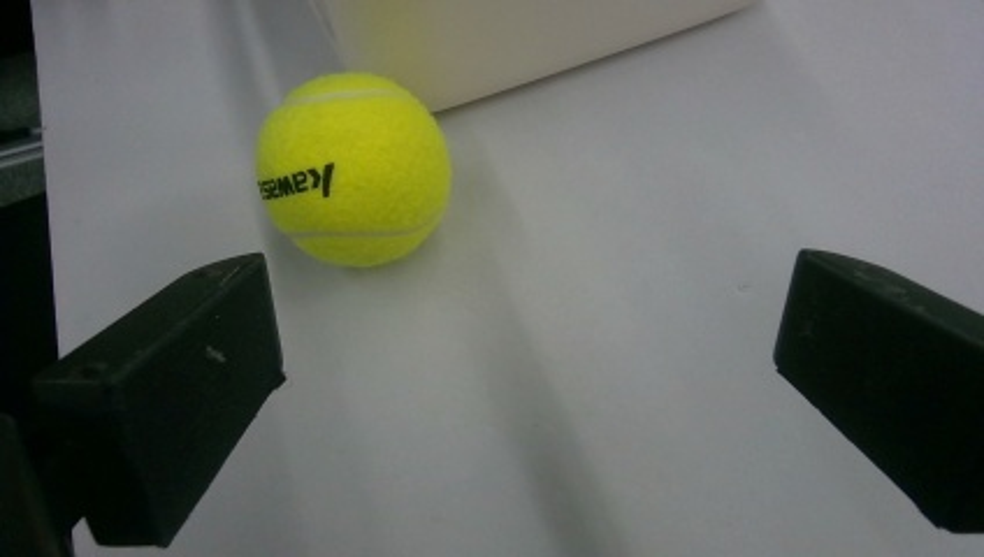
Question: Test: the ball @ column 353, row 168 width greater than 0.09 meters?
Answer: no

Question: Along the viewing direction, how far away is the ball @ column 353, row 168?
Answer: 0.152 meters

